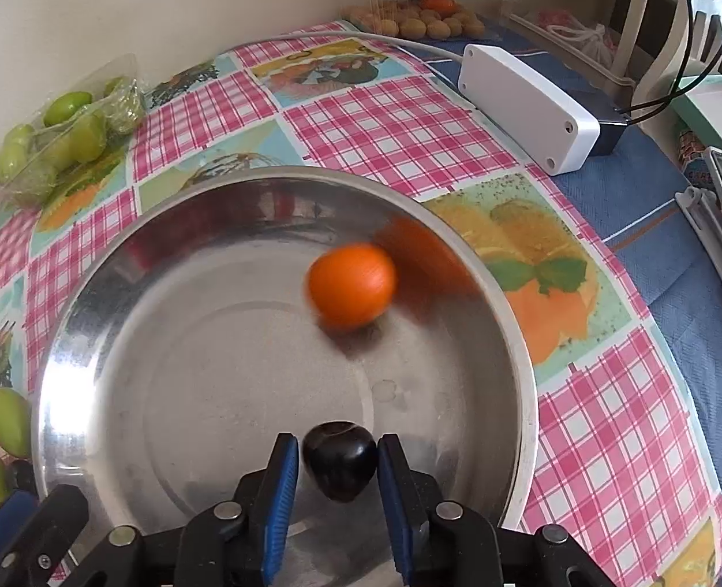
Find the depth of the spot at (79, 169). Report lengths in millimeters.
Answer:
252 mm.
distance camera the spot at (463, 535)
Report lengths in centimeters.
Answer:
6.2 cm.
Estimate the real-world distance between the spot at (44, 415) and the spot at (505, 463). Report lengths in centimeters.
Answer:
21.4 cm.
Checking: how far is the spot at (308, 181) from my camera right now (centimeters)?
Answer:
16.6 cm.
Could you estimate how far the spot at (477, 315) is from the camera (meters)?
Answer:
0.135 m.
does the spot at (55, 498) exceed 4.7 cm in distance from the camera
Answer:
Yes.
